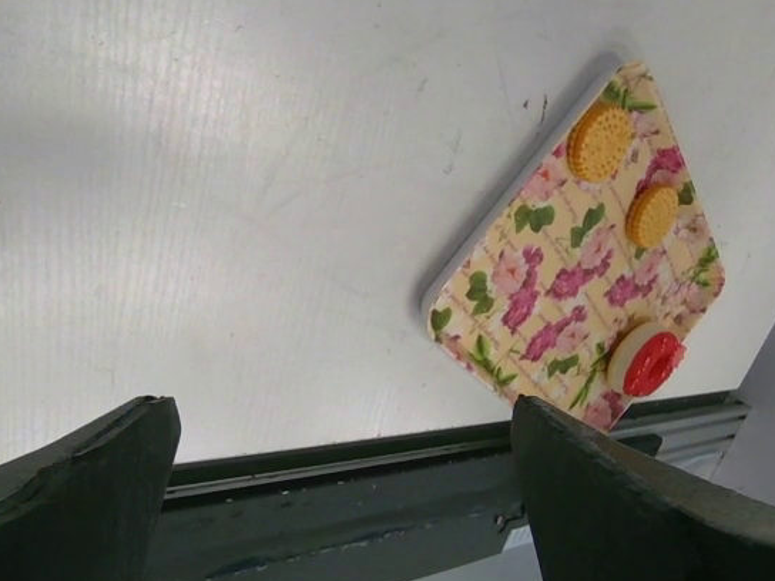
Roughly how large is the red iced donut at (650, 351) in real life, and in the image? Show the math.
Actual span ≈ 6.4 cm
Opposite edges: (619, 391), (667, 330)
Apparent span = sqrt((667 - 619)^2 + (391 - 330)^2) = 78 px
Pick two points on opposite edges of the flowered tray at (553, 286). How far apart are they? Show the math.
Actual span ≈ 21.3 cm
Opposite edges: (495, 388), (681, 158)
Apparent span = sqrt((681 - 495)^2 + (388 - 158)^2) = 296 px
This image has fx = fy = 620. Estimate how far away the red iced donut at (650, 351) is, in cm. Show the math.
Depth = focal length * actual span / apparent span = 620 * 6.4 / 78 = 50.9 cm
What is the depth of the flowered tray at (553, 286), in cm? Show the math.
Depth = focal length * actual span / apparent span = 620 * 21.3 / 296 = 44.6 cm
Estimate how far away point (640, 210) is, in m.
0.448
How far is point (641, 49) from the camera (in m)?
0.390
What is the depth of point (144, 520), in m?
0.130
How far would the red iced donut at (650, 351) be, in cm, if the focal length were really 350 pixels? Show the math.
Depth = focal length * actual span / apparent span = 350 * 6.4 / 78 = 28.7 cm
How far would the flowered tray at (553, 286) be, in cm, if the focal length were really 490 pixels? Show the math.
Depth = focal length * actual span / apparent span = 490 * 21.3 / 296 = 35.3 cm
